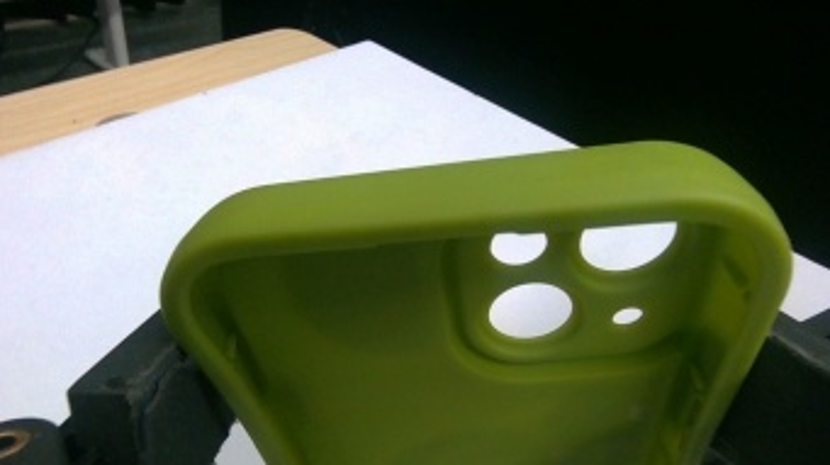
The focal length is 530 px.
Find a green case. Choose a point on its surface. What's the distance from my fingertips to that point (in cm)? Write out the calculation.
Where the fingertips would meet: at (461, 305), depth ≈ 11.2 cm
Green case: at (468, 444), depth ≈ 9.2 cm
Ahead = object depth - fingertip depth = 9.2 - 11.2 = -2.0 cm
Right of the fingertips ≈ -0.1 cm
Down from the fingertips ≈ 2.3 cm
Total distance = √(ahead² + right² + down²) = √((-2.0)² + (-0.1)² + 2.3²) = 3.0 cm
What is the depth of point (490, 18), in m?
1.058
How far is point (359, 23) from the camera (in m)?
1.448
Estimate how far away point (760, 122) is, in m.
0.745
